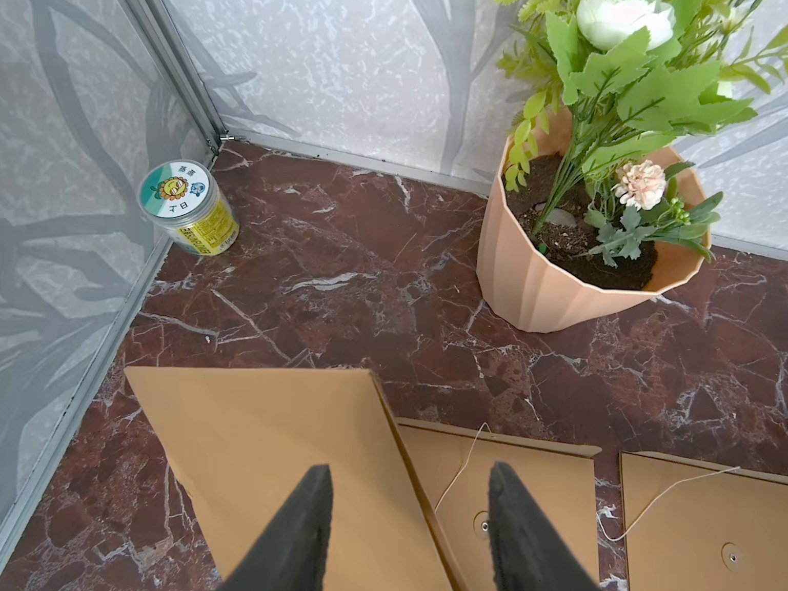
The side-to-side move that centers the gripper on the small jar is twenty-six centimetres left.
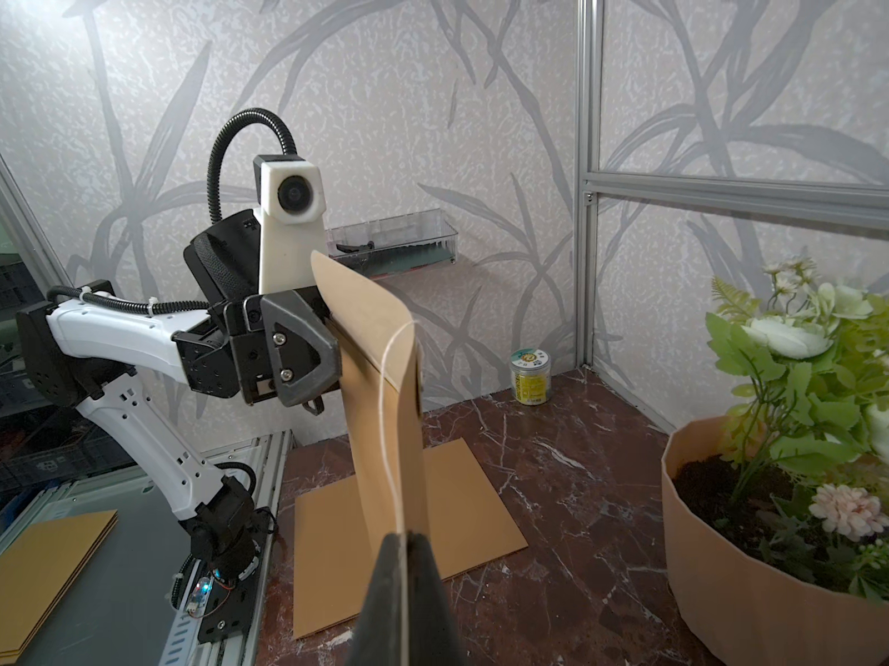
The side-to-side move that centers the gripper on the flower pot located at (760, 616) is thirty-one centimetres right.
